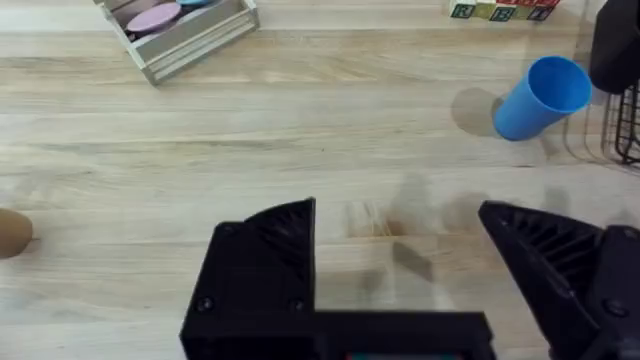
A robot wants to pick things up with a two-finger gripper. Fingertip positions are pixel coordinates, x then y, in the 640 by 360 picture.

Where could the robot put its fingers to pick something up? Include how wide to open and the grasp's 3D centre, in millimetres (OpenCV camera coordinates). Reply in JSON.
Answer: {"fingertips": [[515, 73], [572, 122]], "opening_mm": 90, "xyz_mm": [280, -106, 451]}

